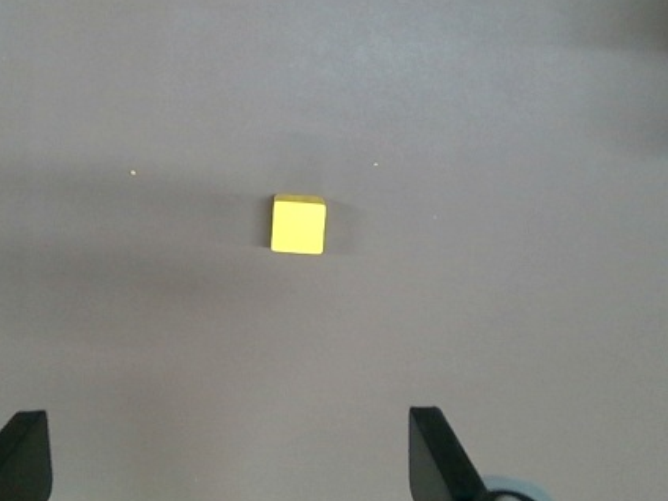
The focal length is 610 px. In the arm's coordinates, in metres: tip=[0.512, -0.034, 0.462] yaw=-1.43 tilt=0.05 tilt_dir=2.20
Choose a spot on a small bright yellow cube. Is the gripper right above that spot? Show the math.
Small bright yellow cube: pixel (300, 215)
Spot straight below the gripper: (275, 197)
Error right in the picture ≈ 0.024 m
Error up in the picture ≈ -0.015 m
Picture right, in the arm's axes = (cos(yaw), sin(yaw)) = (cos(-1.43), sin(-1.43)) = (0.140, -0.990)
Picture up, in the arm's axes = (-sin(yaw), cos(yaw)) = (0.990, 0.140)
Move = error right × picture right + error up × picture up = 0.024 × (0.140, -0.990) + (-0.015) × (0.990, 0.140) = (-0.011, -0.026) m
Goal = tip + move = (0.512, -0.034) + (-0.011, -0.026) = (0.501, -0.060) m
Length of the move = √((-0.011)² + (-0.026)²) = 0.028 m
Lined up (within 0.02 m)? 0.028 ≥ 0.02, so no
